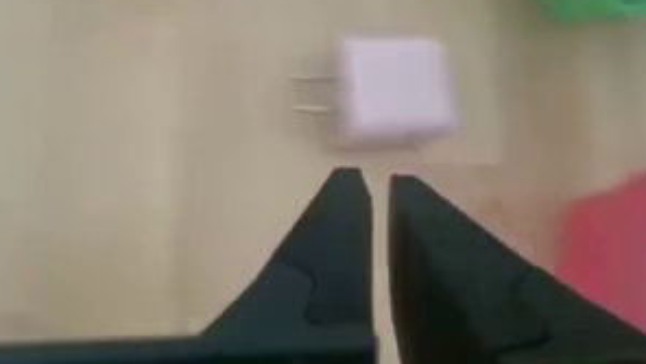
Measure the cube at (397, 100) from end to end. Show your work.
Real size ~ 4.1 cm
Opposite edges: (393, 37), (400, 141)
Size in pixels = sqrt((400 - 393)**2 + (141 - 37)**2) = 104 px
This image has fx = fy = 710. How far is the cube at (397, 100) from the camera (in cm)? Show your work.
Distance = focal length * real size / size in pixels = 710 * 4.1 / 104 = 28.0 cm
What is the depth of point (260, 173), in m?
0.275
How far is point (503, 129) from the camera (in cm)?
31.3
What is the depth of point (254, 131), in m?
0.278
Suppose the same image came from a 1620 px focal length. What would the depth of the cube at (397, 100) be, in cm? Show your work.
Distance = focal length * real size / size in pixels = 1620 * 4.1 / 104 = 63.9 cm
